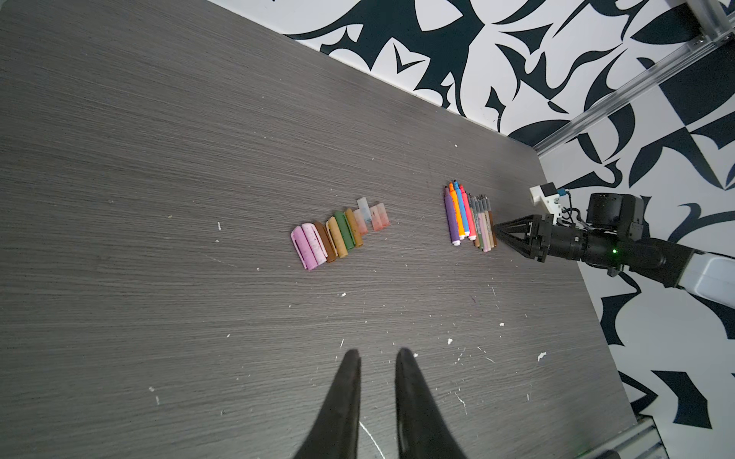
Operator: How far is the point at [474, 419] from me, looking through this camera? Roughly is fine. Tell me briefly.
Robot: Roughly 385 millimeters.
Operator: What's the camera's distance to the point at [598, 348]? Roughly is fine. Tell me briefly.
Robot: Approximately 608 millimeters.
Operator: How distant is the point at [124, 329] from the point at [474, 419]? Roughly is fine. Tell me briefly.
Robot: Around 450 millimeters.
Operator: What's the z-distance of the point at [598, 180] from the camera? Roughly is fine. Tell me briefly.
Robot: Estimated at 754 millimeters.
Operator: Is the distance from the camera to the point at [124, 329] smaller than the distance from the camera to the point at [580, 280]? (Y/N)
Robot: Y
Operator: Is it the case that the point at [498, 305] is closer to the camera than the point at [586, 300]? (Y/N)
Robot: Y
